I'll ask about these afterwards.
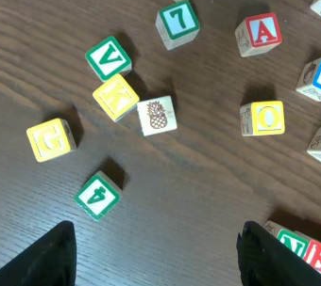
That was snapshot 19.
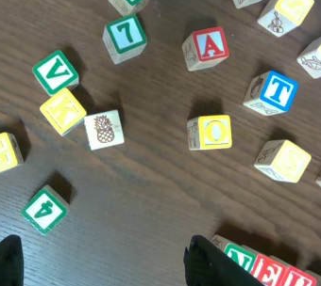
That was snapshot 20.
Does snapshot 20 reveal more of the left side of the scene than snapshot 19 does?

no

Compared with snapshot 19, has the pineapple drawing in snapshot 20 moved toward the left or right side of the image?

left

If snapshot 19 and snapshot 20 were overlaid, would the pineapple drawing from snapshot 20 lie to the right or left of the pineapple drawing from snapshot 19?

left

